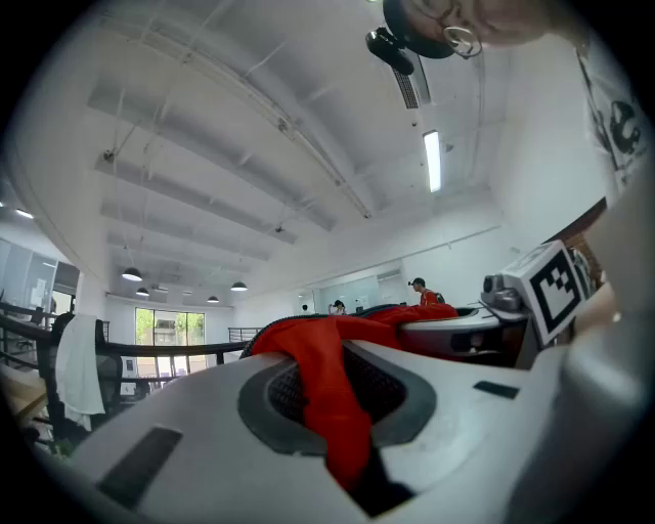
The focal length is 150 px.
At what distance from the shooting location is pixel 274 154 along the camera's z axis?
2.26 metres

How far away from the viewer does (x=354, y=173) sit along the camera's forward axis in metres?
2.70

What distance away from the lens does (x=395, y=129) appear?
75.63 inches

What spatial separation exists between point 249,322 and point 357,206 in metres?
6.57

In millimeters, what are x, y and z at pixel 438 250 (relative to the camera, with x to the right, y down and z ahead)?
(2512, -269, 3147)

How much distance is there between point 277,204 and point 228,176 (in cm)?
130.3

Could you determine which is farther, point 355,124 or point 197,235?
point 197,235

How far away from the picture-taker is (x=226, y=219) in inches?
136.35

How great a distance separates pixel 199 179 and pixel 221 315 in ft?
22.92

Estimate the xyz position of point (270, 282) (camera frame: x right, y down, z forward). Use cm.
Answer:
(-224.3, 80.3, 559.9)

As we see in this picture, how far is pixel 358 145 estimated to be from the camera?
7.304 ft

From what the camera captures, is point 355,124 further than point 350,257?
No

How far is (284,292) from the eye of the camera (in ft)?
18.11

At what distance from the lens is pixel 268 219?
4083 millimetres

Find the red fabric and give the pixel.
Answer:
(331, 394)

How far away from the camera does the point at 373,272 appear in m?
5.58

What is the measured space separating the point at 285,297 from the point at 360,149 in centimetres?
502.5

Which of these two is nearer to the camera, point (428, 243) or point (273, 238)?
point (428, 243)
